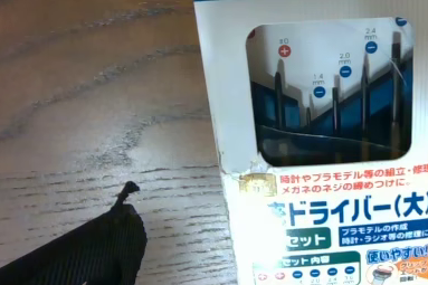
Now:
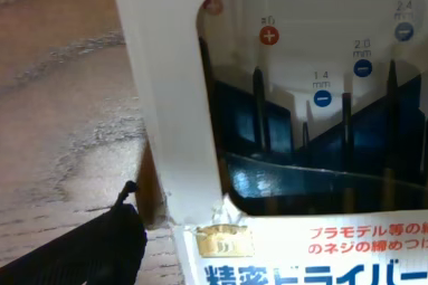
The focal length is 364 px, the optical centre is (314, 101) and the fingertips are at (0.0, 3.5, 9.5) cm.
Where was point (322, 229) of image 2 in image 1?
[321, 174]
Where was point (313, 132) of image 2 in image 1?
[314, 114]
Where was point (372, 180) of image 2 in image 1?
[353, 142]
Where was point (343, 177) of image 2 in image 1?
[334, 140]
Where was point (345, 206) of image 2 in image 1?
[336, 159]
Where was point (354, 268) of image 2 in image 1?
[342, 202]
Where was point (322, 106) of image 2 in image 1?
[319, 97]
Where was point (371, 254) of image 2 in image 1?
[353, 191]
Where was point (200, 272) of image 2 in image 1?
[241, 207]
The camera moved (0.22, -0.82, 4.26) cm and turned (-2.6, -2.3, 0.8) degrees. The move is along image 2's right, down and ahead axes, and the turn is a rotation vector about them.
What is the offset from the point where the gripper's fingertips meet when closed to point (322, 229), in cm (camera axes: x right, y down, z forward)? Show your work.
Match in image 1: (321, 174)
Lens distortion: small
Corrected for the turn = (321, 174) rotated by (2.6, 2.3, -0.8) degrees = (336, 157)
Disparity in y = 157 - 229 = -72 px
Pixels from centre = 157 - 101 = 56 px
Depth = (focal length · move down - pixels from centre · move ahead) / disparity = (364 · (-0.82) - 56 · 4.26) / (-72) = (-298.48 - 238.56) / (-72) = -537.04 / (-72) = 7.5 cm
Right of the camera = (x - centre x) · depth / focal length = (322 - 314) · 7.5 / 364 = 0.2 cm
Down from the camera = (y - centre y) · depth / focal length = (229 - 101) · 7.5 / 364 = 2.6 cm
Offset = (right, down, depth) - fingertips = (0.2, 2.6, 7.5) - (0.0, 3.5, 9.5) = (0.2, -0.9, -2.0) cm
Between the fingers? maybe
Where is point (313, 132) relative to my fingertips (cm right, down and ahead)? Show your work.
Match in image 1: (314, 114)
Lens distortion: small
Corrected for the turn = (314, 114) rotated by (2.6, 2.3, -0.8) degrees = (329, 97)
Disparity in y = 97 - 132 = -35 px
Pixels from centre = 97 - 101 = -4 px
Depth = (focal length · move down - pixels from centre · move ahead) / disparity = (364 · (-0.82) - (-4) · 4.26) / (-35) = (-298.48 - (-17.04)) / (-35) = -281.44 / (-35) = 8.0 cm
Right of the camera = (x - centre x) · depth / focal length = (313 - 314) · 8.0 / 364 = 0.0 cm
Down from the camera = (y - centre y) · depth / focal length = (132 - 101) · 8.0 / 364 = 0.7 cm
Offset = (right, down, depth) - fingertips = (0.0, 0.7, 8.0) - (0.0, 3.5, 9.5) = (0.0, -2.8, -1.5) cm
Between the fingers? no
